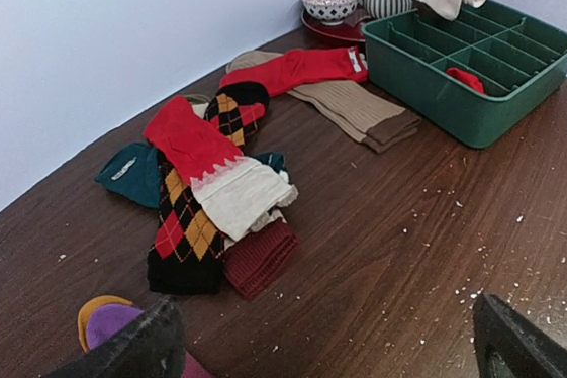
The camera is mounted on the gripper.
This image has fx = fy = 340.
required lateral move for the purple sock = left
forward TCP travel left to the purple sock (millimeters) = 79
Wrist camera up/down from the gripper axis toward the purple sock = down
